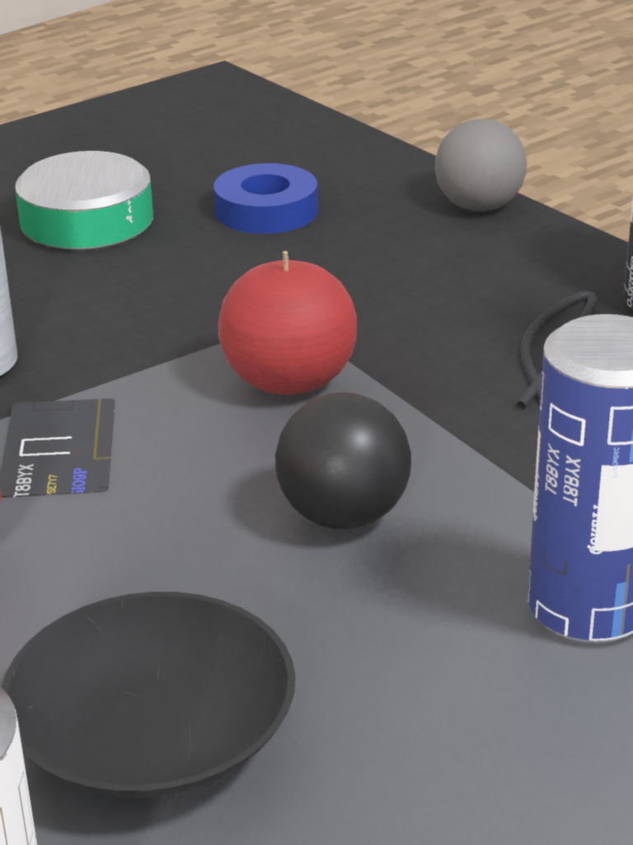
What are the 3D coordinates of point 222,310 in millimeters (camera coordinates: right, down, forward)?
(-49, -58, 845)

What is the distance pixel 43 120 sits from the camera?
120.2cm

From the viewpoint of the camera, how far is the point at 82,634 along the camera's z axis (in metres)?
0.67

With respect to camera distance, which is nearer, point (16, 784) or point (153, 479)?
point (16, 784)

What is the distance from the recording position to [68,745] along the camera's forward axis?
0.64m

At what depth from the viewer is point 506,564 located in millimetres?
737

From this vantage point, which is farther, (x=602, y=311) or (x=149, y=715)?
(x=602, y=311)

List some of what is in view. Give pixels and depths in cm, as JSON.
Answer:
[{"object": "can", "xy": [84, 200], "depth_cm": 99.9}, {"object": "ball", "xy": [343, 460], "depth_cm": 72.2}]

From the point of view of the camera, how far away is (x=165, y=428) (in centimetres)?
83.9

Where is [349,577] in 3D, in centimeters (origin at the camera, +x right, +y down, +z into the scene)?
(1.5, 6.9, 73.2)

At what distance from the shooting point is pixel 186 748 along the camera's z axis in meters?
0.64

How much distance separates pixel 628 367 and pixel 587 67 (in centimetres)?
255.1

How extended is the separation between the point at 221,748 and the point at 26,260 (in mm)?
462

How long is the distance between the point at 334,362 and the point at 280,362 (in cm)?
3.0

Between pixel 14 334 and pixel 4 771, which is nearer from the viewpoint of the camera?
pixel 4 771

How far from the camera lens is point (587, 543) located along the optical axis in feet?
2.16

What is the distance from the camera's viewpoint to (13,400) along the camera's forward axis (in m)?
0.87

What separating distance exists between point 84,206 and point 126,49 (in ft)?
7.46
